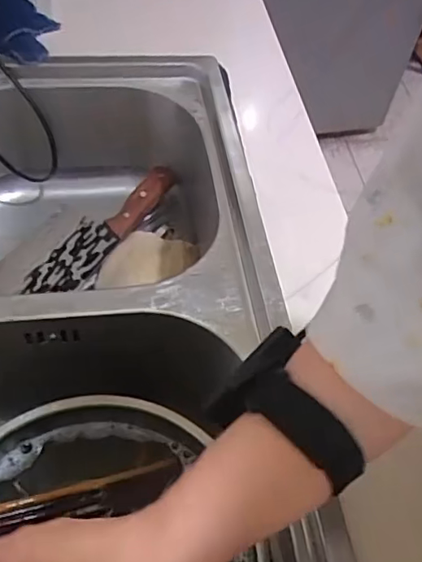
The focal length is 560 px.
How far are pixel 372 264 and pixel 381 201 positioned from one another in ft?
0.121

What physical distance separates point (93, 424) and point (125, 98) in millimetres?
369

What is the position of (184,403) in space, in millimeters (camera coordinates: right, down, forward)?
(-24, 107, 483)

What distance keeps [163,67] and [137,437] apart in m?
0.411

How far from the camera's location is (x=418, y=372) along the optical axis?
247 millimetres

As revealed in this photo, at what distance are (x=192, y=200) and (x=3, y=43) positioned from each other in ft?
0.928

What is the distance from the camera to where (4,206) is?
69.6 centimetres

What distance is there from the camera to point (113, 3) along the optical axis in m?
1.110

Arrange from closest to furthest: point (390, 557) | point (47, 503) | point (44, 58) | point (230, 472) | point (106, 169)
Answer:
point (230, 472), point (390, 557), point (47, 503), point (44, 58), point (106, 169)

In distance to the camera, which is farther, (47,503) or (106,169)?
(106,169)

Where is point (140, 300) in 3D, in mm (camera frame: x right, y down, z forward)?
(-61, 17, 472)

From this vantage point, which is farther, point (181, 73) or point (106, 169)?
point (106, 169)

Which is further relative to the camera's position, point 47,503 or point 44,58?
point 44,58

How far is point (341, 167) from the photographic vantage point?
160.3 centimetres

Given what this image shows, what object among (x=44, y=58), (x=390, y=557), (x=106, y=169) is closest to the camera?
(x=390, y=557)

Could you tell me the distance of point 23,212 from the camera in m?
0.710

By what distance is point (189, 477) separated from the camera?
0.882 ft

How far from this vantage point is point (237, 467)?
0.259m

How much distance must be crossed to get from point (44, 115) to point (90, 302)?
291mm

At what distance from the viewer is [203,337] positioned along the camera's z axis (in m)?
0.471

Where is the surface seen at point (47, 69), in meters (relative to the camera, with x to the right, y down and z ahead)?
(-0.180, -0.233, 0.609)

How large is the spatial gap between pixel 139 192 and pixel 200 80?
14.8 centimetres

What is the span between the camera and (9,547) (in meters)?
0.283
